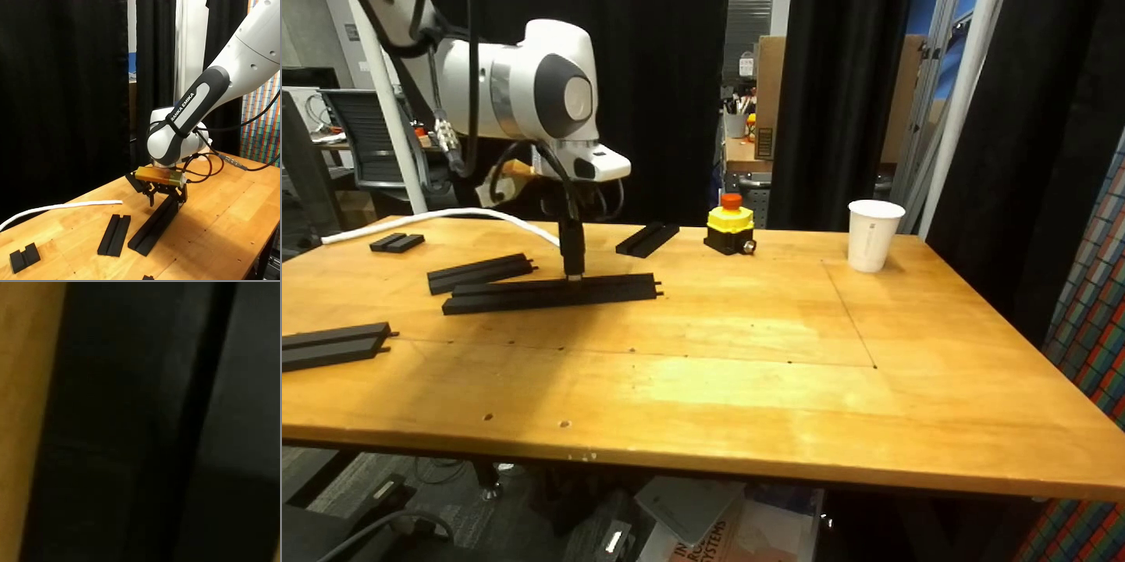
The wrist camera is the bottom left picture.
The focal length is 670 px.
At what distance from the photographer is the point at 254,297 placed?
16.4 cm

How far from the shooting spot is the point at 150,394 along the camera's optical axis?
16.4 centimetres

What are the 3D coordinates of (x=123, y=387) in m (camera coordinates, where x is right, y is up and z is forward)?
(-0.004, 0.008, 0.162)

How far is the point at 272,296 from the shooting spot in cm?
16.4

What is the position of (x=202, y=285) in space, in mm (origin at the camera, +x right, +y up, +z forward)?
(14, 32, 167)

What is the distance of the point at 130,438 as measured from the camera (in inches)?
6.51

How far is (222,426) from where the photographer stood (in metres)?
0.169

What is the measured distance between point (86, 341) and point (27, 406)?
26 mm

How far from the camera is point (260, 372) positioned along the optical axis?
0.167 m

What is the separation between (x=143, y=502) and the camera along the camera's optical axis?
0.172 m

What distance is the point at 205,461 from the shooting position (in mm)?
170

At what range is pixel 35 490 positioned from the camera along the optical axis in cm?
16.6

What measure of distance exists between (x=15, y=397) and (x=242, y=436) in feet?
0.190

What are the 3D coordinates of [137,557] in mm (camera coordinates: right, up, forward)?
(-1, -36, 176)

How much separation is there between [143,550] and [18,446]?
0.140ft
